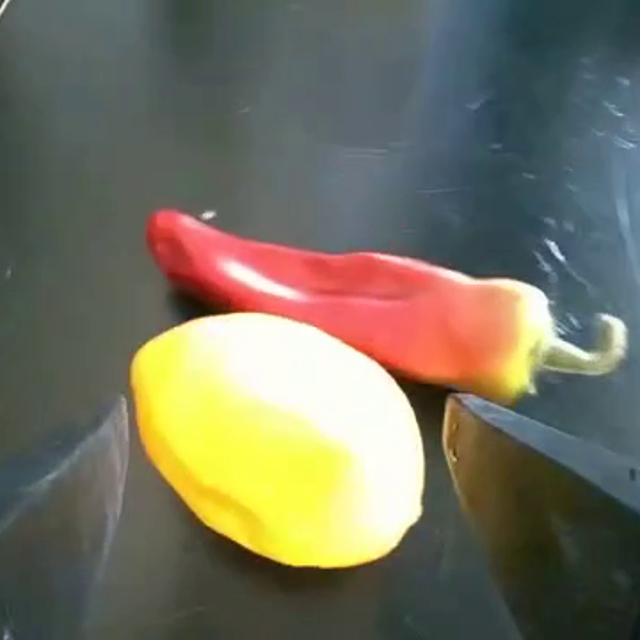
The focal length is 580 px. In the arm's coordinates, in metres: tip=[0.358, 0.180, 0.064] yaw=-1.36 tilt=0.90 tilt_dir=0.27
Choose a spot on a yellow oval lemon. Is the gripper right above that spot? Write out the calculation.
Yellow oval lemon: pixel (281, 436)
Going straight down, the gripper lands at: (296, 453)
Offset right in the picture ≈ -0.003 m
Offset up in the picture ≈ 0.004 m
Picture right, in the arm's axes = (cos(yaw), sin(yaw)) = (cos(-1.36), sin(-1.36)) = (0.209, -0.978)
Picture up, in the arm's axes = (-sin(yaw), cos(yaw)) = (0.978, 0.209)
Move = offset right × picture right + offset up × picture up = -0.003 × (0.209, -0.978) + 0.004 × (0.978, 0.209) = (0.003, 0.004) m
Target = tip + move = (0.358, 0.180) + (0.003, 0.004) = (0.361, 0.184) m
Length of the move = √(0.003² + 0.004²) = 0.005 m
Lined up (within 0.02 m)? 0.005 < 0.02, so yes
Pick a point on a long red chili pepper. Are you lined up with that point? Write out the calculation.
Long red chili pepper: pixel (376, 312)
Going straight down, the gripper lands at: (296, 453)
Offset right in the picture ≈ 0.024 m
Offset up in the picture ≈ 0.045 m
Picture right, in the arm's axes = (cos(yaw), sin(yaw)) = (cos(-1.36), sin(-1.36)) = (0.209, -0.978)
Picture up, in the arm's axes = (-sin(yaw), cos(yaw)) = (0.978, 0.209)
Move = offset right × picture right + offset up × picture up = 0.024 × (0.209, -0.978) + 0.045 × (0.978, 0.209) = (0.049, -0.014) m
Target = tip + move = (0.358, 0.180) + (0.049, -0.014) = (0.407, 0.166) m
Length of the move = √(0.049² + (-0.014)²) = 0.051 m
Lined up (within 0.02 m)? 0.051 ≥ 0.02, so no
